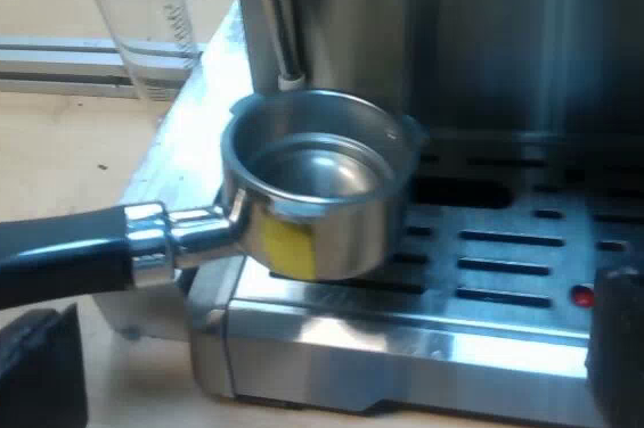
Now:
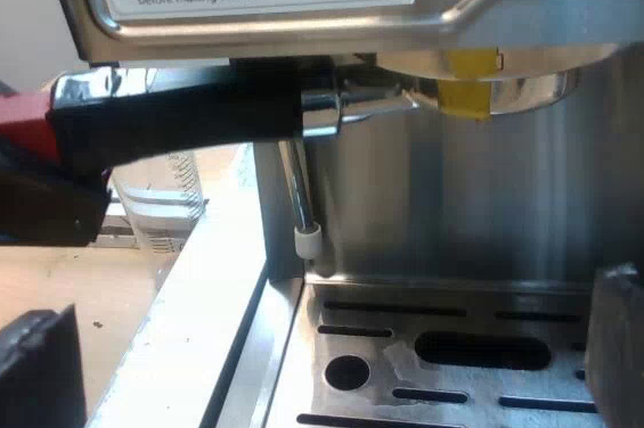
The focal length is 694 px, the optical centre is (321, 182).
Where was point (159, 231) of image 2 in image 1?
[156, 81]
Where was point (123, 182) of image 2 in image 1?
[121, 33]
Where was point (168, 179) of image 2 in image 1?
[162, 29]
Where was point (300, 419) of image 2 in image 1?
hidden
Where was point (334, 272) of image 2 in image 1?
hidden
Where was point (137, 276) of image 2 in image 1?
[137, 123]
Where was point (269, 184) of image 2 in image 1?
[256, 32]
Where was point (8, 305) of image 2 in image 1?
[17, 148]
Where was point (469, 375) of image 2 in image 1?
[435, 212]
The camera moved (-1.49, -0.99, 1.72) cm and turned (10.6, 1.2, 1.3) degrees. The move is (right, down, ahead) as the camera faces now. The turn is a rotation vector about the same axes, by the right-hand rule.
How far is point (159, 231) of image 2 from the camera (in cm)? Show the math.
Match in image 1: (156, 81)
Lens distortion: small
With the camera's turn undone = (156, 81) rotated by (-10.6, -1.2, -1.3) degrees = (141, 214)
Disparity in x = 141 - 159 = -18 px
Pixels from centre = 141 - 321 = -180 px
Depth = (focal length * move right - pixels from centre * move ahead) / disparity = (694 * (-1.49) - (-180) * 1.72) / (-18) = (-1034.06 - (-309.6)) / (-18) = -724.46 / (-18) = 40.2 cm
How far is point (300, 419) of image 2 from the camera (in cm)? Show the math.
Match in image 1: hidden, so can't triangulate
Estimated depth ~ 28.0 cm
